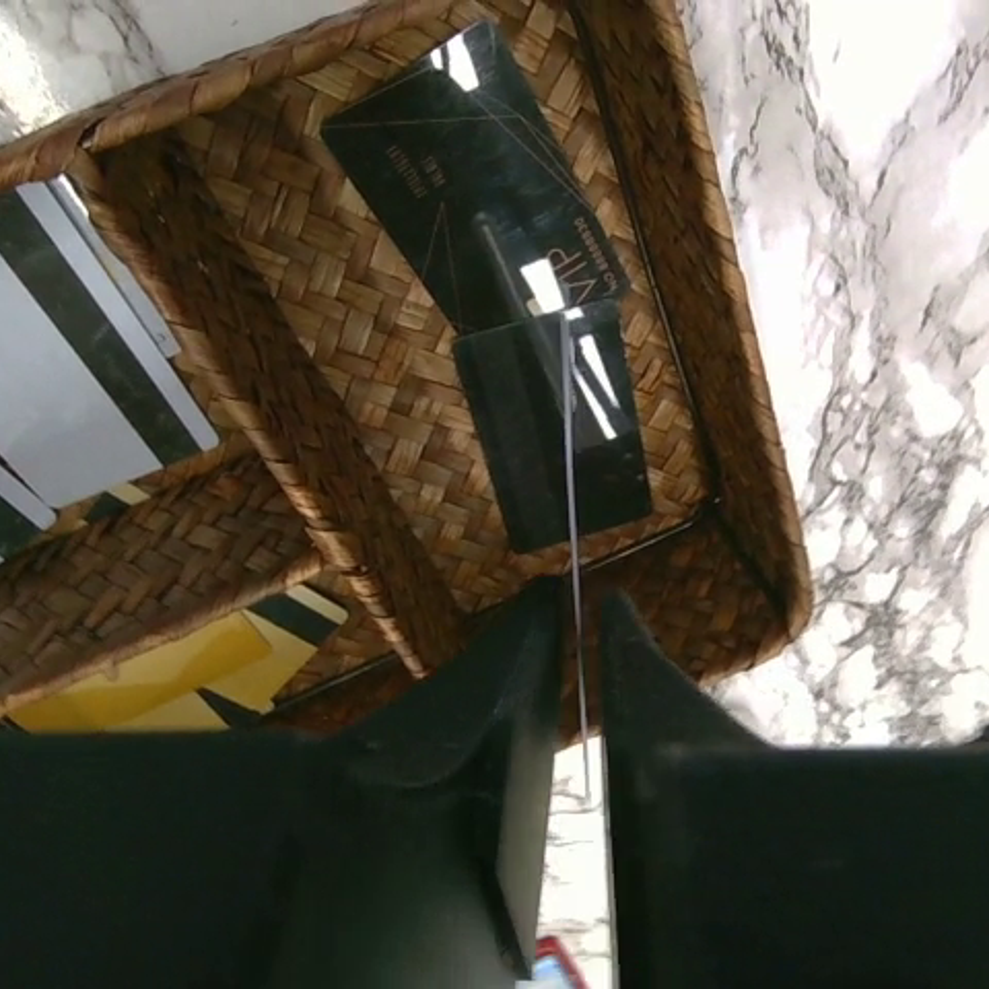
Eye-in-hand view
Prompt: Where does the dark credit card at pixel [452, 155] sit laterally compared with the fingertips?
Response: 3.6 cm left

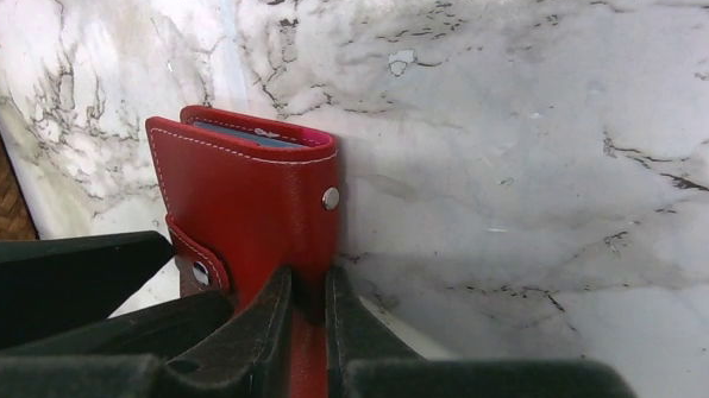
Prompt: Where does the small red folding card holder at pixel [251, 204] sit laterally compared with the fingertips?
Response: 1.8 cm left

